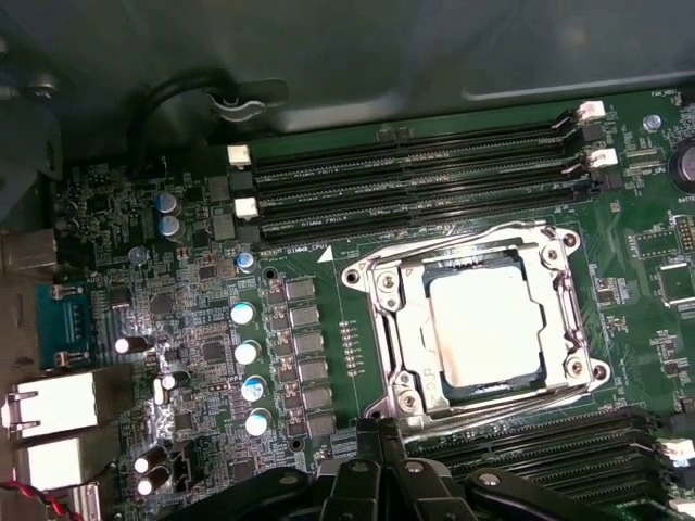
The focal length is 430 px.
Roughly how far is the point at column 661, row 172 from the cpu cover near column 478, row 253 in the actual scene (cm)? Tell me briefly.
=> Best guess: 9.7 centimeters.
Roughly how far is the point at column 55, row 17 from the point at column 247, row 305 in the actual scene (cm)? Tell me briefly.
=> Best guess: 10.1 centimeters.
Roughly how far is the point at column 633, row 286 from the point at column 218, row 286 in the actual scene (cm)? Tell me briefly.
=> Best guess: 17.4 centimeters.
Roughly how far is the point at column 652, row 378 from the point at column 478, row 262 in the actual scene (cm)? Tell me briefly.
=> Best guess: 9.0 centimeters.
